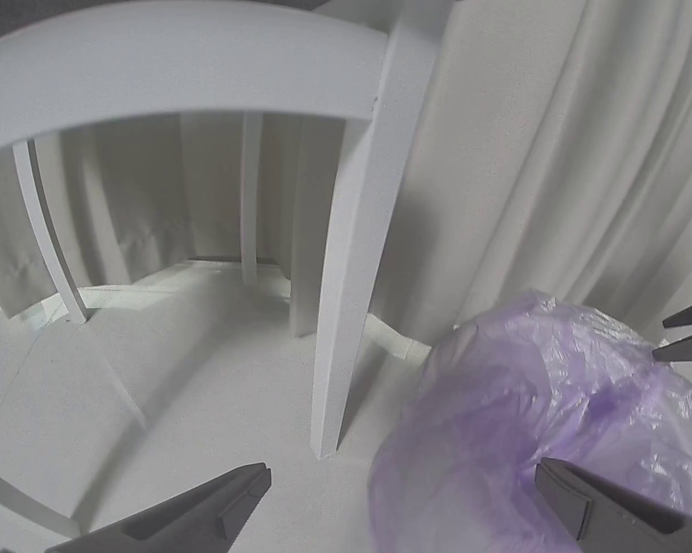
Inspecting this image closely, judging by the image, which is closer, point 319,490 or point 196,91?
point 196,91

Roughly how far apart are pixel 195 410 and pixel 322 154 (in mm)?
360

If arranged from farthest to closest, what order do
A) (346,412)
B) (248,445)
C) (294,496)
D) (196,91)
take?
1. (346,412)
2. (248,445)
3. (294,496)
4. (196,91)

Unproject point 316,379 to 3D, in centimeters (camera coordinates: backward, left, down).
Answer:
(-24.0, 2.7, 8.8)

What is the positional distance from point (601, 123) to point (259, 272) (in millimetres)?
652

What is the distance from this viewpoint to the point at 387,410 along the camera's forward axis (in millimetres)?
379

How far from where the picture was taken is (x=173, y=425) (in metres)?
0.323

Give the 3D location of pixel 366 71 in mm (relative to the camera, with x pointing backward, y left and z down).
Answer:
(-107, -5, -85)

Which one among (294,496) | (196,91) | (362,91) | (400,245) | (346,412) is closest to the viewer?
(196,91)

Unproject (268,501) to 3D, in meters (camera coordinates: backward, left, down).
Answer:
(-0.263, 0.098, 0.246)

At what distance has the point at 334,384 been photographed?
22.1cm

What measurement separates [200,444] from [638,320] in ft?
3.217

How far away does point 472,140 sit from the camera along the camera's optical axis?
0.326m

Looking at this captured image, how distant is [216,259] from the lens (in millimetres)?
603

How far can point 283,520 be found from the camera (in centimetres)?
24.5

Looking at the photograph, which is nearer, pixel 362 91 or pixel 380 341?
pixel 362 91

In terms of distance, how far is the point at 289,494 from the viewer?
10.66 inches

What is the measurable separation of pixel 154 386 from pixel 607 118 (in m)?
0.730

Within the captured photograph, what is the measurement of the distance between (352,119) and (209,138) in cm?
44.9

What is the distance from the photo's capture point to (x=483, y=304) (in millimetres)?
504

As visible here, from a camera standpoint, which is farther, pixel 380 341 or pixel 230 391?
pixel 380 341

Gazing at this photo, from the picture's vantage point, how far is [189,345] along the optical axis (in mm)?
439

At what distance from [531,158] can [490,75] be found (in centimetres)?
14.8
